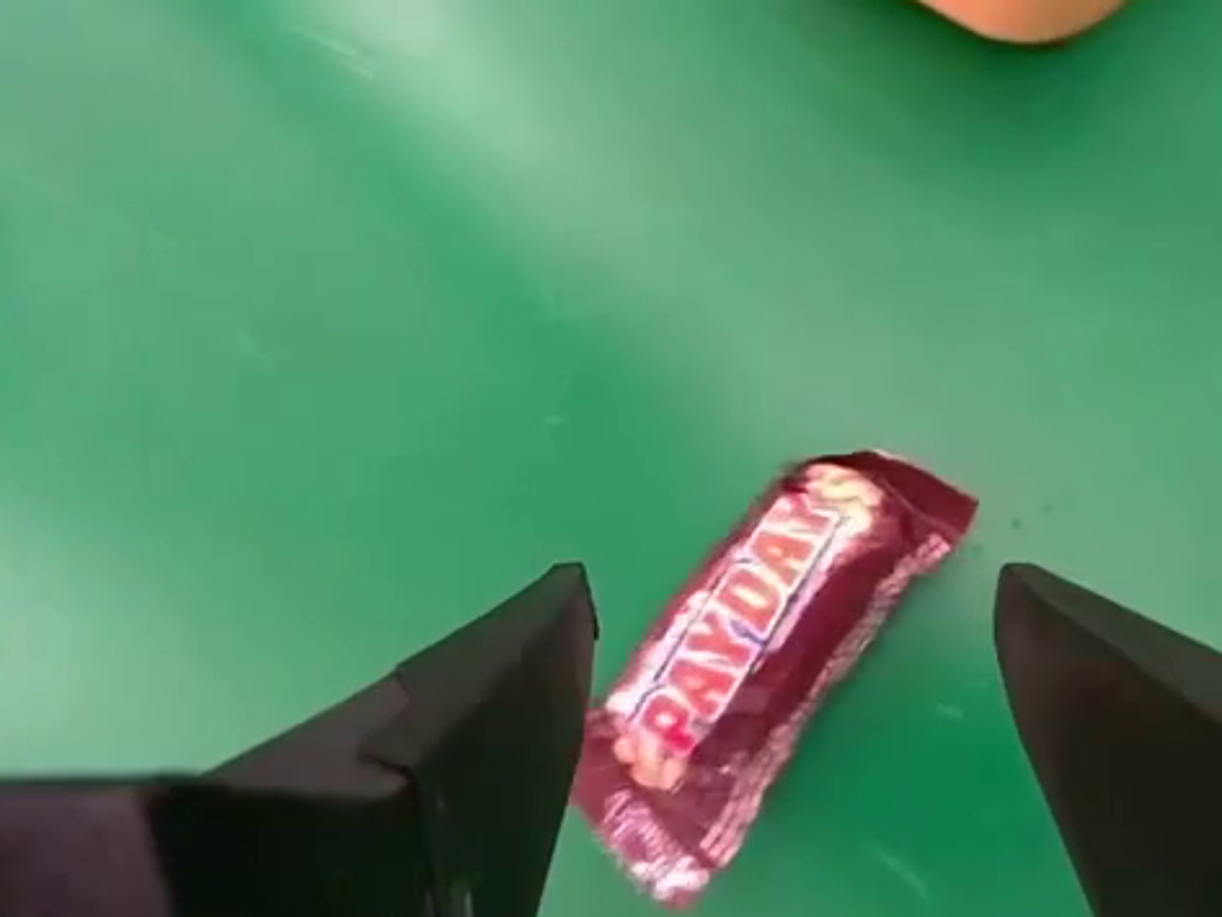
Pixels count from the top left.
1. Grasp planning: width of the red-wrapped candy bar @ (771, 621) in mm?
33 mm.
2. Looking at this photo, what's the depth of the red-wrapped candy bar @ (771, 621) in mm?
151 mm.
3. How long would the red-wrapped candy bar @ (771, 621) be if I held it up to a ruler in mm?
91 mm.
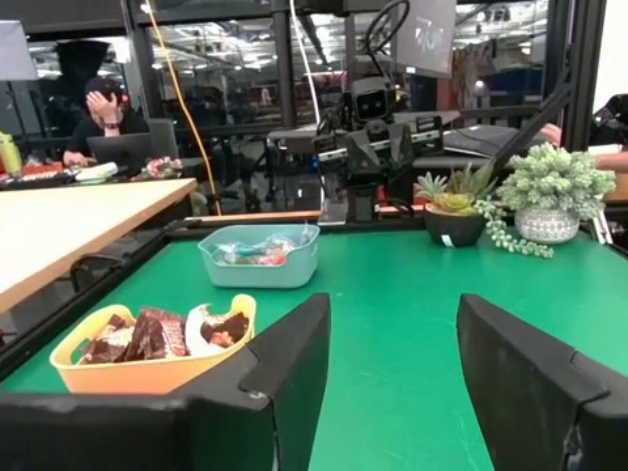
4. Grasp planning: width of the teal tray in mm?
148 mm.
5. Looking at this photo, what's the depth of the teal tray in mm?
544 mm.
